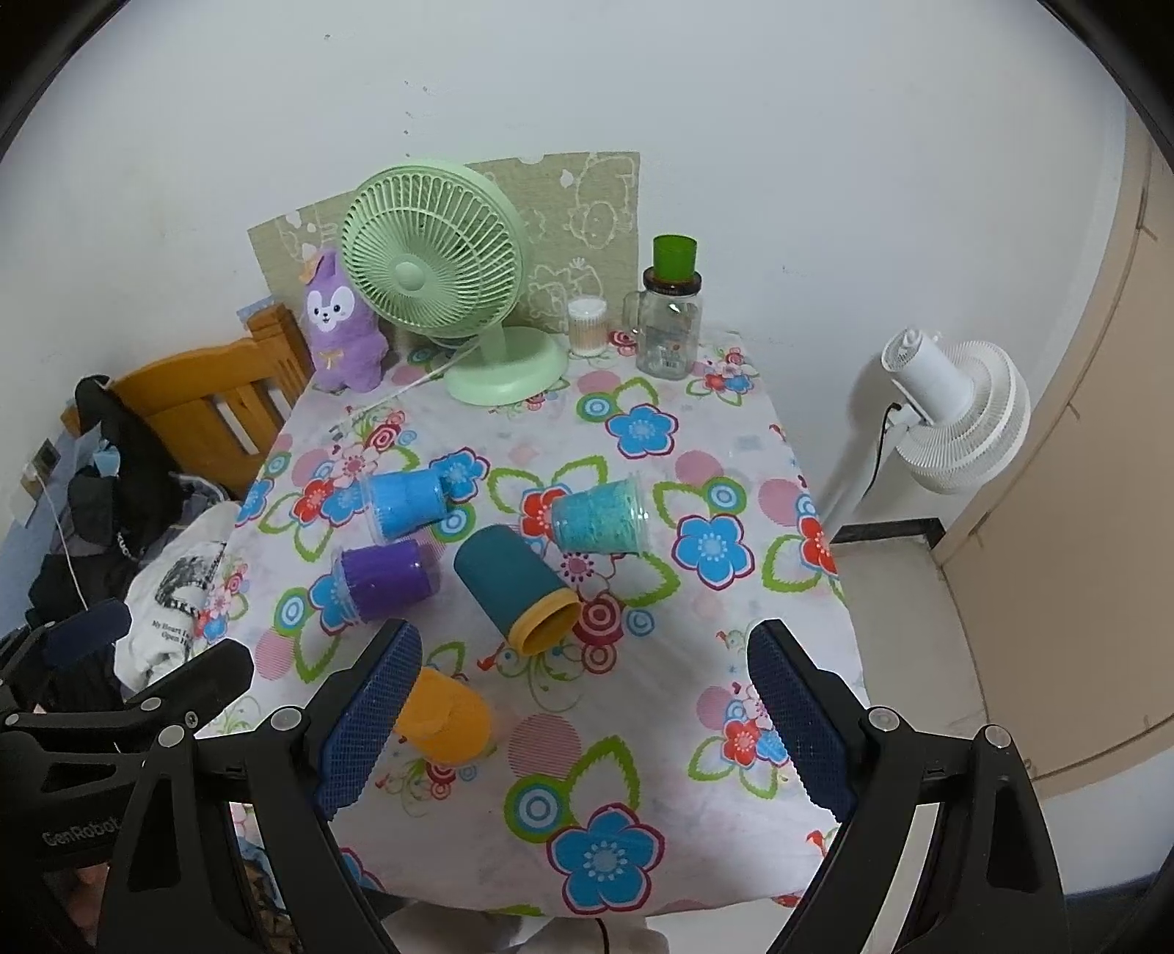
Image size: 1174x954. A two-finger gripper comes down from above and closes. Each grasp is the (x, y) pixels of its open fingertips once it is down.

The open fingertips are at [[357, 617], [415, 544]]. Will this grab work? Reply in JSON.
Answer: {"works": false, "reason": "slips"}

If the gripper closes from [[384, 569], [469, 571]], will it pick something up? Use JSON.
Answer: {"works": false, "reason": "finger_hits_object"}

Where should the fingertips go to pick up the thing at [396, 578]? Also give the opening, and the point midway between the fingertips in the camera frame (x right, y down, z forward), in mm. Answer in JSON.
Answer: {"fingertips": [[371, 541], [387, 620]], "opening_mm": 89, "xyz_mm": [-184, 68, 373]}

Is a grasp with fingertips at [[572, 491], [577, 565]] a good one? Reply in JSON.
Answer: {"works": true}

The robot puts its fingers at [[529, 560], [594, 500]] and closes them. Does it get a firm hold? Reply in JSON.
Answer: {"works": false, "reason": "slips"}

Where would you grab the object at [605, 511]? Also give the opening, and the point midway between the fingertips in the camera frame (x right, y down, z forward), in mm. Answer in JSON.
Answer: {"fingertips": [[575, 489], [578, 567]], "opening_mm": 85, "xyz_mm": [-7, 21, 410]}

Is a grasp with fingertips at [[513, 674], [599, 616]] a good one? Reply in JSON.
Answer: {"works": false, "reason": "slips"}

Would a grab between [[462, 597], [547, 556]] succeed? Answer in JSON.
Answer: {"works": true}

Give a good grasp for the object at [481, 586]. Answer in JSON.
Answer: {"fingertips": [[473, 616], [553, 561]]}

